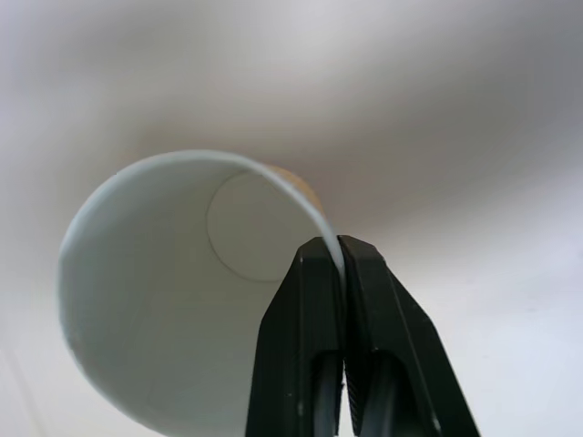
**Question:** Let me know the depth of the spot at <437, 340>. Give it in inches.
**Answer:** 2.5 in or so.

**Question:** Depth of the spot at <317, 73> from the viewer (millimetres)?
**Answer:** Approximately 181 mm.

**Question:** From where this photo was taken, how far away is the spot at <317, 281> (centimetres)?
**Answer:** 6.9 cm from the camera.

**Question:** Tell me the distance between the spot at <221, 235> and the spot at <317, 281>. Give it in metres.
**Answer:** About 0.095 m.

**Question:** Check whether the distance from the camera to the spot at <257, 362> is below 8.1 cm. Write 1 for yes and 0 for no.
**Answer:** 1

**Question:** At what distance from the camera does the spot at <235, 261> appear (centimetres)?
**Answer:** Around 15.7 cm.

